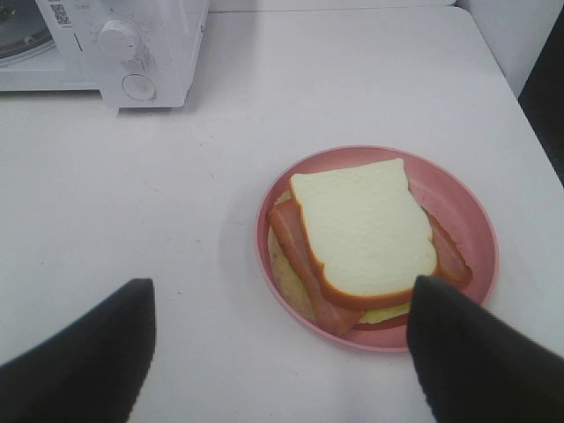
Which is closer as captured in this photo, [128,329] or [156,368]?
[128,329]

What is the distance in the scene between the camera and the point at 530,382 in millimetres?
70

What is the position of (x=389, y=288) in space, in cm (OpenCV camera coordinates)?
(8.2, 7.2, 33.6)

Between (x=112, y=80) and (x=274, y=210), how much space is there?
0.245 metres

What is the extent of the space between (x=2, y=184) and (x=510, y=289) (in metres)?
0.512

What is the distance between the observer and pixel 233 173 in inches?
18.71

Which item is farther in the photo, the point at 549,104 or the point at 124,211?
the point at 549,104

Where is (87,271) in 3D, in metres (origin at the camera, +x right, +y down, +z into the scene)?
(-0.176, 0.070, 0.403)

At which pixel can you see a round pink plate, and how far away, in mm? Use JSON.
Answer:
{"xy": [467, 211], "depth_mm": 412}

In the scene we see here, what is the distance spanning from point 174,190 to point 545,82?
19.04 inches

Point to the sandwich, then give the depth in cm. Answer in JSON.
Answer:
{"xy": [361, 228], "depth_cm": 36.4}

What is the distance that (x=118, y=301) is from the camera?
100 mm

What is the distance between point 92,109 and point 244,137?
0.651ft

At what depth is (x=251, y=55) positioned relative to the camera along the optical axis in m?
0.617

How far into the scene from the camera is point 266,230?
40.5 centimetres

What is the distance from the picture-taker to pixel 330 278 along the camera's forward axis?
0.340 m

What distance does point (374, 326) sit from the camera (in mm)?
358

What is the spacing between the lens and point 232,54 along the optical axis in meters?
0.619

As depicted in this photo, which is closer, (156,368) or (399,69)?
(156,368)
